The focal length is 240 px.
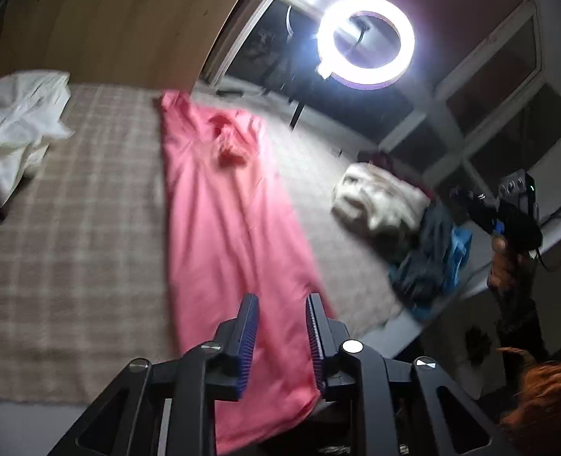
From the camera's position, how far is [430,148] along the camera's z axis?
1.199 meters

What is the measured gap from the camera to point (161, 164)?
12.63 inches

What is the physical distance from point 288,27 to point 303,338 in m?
0.722

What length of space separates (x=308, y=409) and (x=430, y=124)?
131.4cm

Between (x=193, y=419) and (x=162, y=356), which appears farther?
(x=162, y=356)

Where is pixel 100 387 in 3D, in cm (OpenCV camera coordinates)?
(-16.4, 14.2, 13.7)

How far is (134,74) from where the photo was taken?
359 mm

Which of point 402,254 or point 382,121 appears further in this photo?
point 382,121

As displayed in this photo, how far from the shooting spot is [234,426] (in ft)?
0.596

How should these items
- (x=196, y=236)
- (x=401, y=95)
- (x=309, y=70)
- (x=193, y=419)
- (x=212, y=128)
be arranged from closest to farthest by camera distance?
(x=193, y=419), (x=196, y=236), (x=212, y=128), (x=309, y=70), (x=401, y=95)

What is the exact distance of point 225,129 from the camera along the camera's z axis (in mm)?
444

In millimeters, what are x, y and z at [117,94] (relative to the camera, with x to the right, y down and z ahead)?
(-313, -260, 337)

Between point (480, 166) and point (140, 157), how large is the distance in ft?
6.127

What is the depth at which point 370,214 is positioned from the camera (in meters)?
0.501

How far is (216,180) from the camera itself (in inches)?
14.19

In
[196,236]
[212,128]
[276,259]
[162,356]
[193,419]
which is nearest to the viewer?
[193,419]

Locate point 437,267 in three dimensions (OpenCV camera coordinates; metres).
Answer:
(0.408, 0.101, 0.534)

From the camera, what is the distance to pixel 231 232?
319mm

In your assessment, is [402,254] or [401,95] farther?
[401,95]

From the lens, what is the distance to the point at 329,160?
2.259 ft

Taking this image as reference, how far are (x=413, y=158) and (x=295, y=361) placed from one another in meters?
1.360

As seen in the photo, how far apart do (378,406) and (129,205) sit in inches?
12.14

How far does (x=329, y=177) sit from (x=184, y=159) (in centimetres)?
38.7
